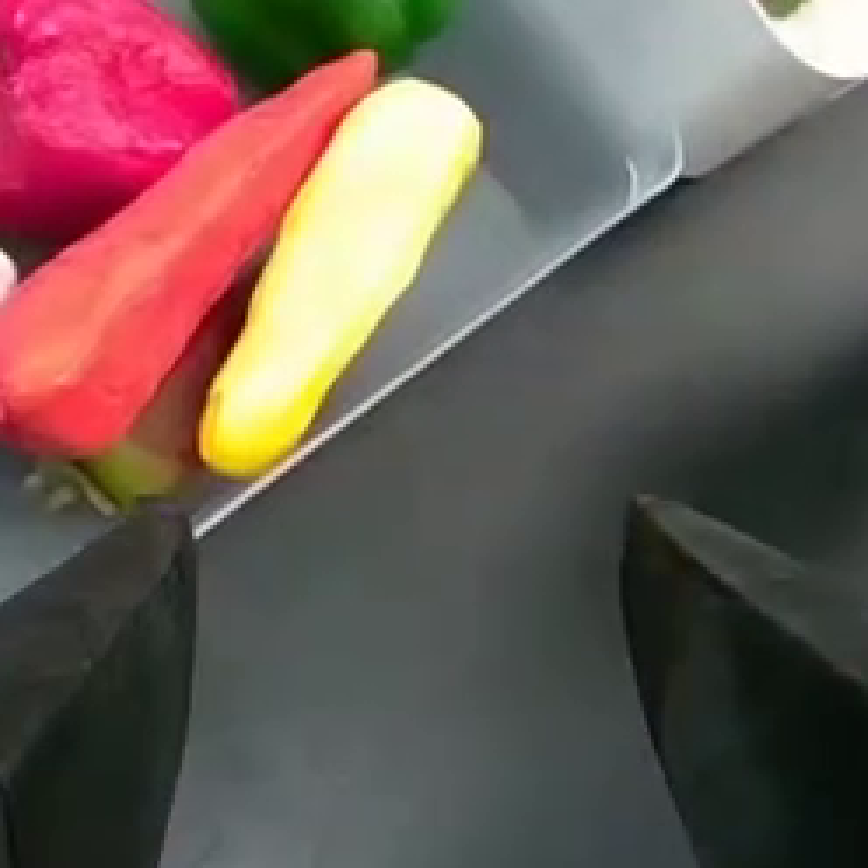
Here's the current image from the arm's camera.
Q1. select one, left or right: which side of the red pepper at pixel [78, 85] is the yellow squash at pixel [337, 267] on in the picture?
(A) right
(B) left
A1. (A)

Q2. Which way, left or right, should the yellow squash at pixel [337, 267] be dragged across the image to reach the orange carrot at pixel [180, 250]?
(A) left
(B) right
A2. (A)

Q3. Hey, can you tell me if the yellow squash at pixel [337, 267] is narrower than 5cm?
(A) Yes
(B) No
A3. (A)

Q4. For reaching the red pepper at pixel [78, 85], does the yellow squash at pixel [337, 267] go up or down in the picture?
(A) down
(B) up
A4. (B)

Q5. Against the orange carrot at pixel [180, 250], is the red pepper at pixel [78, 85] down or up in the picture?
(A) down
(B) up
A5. (B)

